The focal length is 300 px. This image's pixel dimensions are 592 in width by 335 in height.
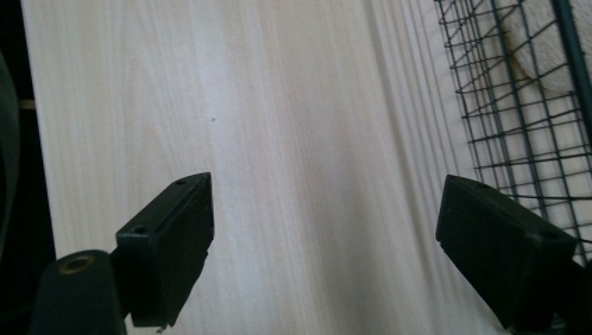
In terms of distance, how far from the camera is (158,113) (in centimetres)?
17.9

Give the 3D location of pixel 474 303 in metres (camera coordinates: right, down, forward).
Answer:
(0.093, 0.071, 0.156)

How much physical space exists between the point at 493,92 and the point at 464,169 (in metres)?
0.044

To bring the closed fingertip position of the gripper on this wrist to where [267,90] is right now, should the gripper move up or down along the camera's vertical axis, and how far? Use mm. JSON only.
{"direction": "up", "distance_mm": 51}

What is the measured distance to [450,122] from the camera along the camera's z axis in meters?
0.162

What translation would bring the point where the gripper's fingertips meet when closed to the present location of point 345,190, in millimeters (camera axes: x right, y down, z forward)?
(18, 6, 53)

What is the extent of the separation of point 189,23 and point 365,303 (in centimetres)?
18.9

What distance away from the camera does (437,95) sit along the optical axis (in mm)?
163

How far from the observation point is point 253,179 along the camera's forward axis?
0.171 m

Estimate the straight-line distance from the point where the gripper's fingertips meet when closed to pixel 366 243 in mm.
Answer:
68

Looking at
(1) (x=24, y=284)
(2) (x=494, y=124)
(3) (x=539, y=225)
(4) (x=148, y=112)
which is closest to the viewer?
(3) (x=539, y=225)

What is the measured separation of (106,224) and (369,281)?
155 mm

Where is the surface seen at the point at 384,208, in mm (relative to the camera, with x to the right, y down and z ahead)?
(48, 22, 163)

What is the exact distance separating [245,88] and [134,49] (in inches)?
2.92

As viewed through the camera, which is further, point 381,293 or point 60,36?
point 60,36

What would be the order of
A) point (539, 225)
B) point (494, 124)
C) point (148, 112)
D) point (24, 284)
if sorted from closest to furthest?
point (539, 225), point (494, 124), point (148, 112), point (24, 284)

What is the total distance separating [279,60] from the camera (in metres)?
0.173

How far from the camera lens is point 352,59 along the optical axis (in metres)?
0.169

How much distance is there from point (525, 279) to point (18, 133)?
1.245 feet

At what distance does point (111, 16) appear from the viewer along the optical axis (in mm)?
186

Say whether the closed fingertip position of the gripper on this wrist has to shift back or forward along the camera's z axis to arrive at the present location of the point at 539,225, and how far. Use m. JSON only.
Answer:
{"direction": "back", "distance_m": 0.047}

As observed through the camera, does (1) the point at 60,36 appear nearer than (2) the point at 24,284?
Yes

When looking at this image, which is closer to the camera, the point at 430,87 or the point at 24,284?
the point at 430,87

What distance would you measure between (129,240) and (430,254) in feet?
0.483

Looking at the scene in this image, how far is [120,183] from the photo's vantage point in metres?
0.179

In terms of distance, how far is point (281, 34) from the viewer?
174 mm

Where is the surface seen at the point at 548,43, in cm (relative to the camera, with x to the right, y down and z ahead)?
(12.2, -5.9, 14.5)
